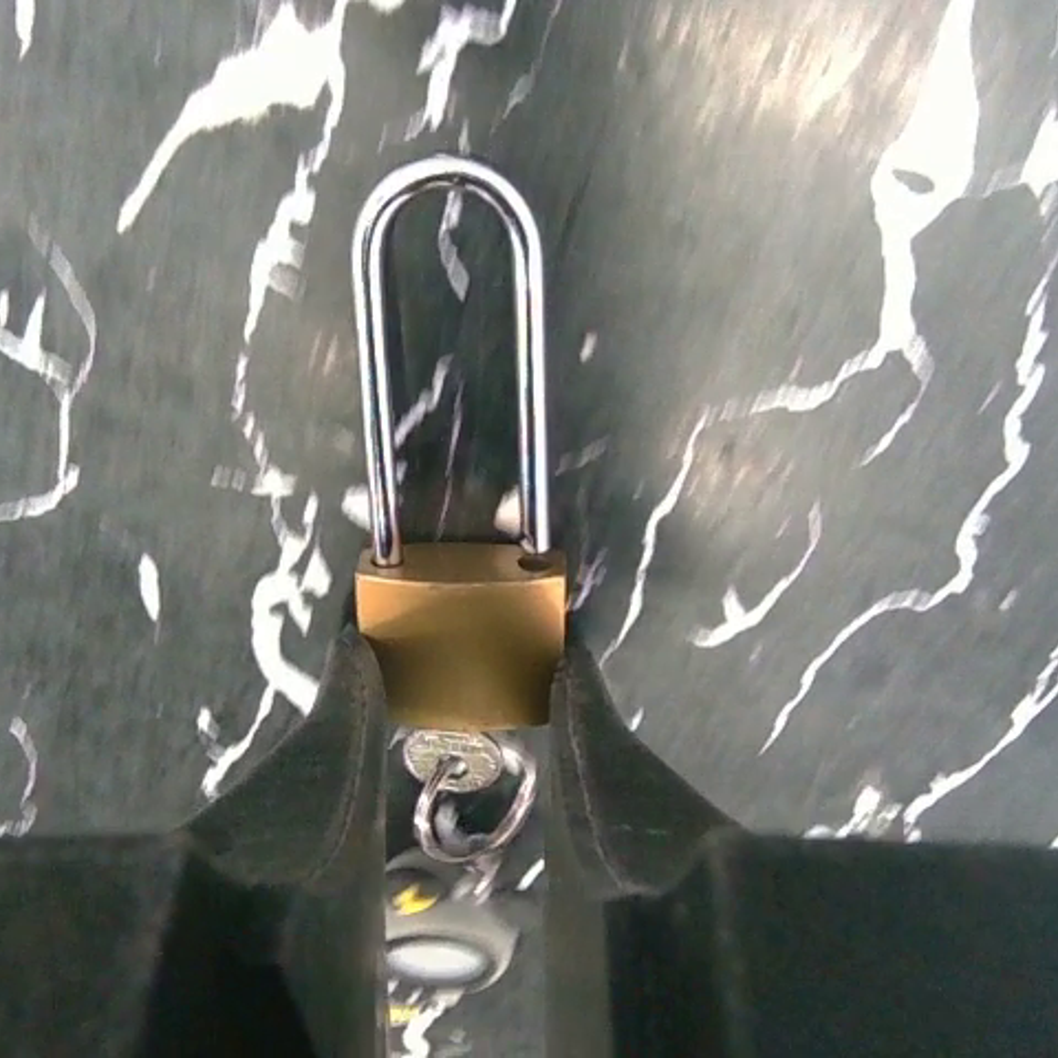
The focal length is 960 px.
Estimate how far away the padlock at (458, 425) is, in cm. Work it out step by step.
True span ≈ 7.8 cm
Edge pixels: (457, 157), (461, 730)
Span in the image = √((461 − 457)² + (730 − 157)²) = 573 px
Depth = focal length × true span / span in the image = 960 × 7.8 / 573 = 13.1 cm
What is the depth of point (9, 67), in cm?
11.2
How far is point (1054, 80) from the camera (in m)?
0.11
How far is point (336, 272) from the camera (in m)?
0.12
